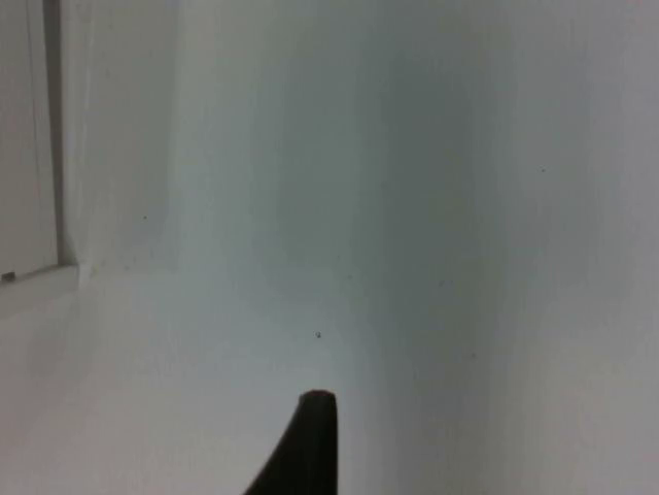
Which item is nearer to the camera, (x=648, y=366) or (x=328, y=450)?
(x=328, y=450)

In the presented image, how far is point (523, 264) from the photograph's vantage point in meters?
0.293

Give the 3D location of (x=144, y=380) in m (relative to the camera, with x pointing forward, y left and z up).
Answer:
(0.304, 0.088, -0.055)

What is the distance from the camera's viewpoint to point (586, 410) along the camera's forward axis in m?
0.293

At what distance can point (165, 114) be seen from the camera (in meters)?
0.300

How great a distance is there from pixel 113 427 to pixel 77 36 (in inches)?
7.39

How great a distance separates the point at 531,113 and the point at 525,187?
34 mm

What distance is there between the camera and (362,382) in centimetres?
29.8

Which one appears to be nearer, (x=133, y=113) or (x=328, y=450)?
(x=328, y=450)

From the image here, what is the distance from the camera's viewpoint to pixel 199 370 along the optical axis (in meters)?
0.302

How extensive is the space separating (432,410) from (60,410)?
0.179 meters

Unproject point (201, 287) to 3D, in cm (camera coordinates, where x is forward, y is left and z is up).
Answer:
(30.1, 6.1, -1.0)

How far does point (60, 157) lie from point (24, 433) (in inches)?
5.32

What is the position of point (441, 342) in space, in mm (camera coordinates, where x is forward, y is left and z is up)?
(296, -53, -36)

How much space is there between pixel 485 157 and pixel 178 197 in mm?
146

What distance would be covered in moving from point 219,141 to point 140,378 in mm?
120

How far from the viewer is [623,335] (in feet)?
0.955

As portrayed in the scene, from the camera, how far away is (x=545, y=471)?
29.5 cm

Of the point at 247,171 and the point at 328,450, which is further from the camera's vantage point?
the point at 247,171

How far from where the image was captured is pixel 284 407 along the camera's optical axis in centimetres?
30.1

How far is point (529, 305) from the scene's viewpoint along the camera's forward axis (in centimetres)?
29.3
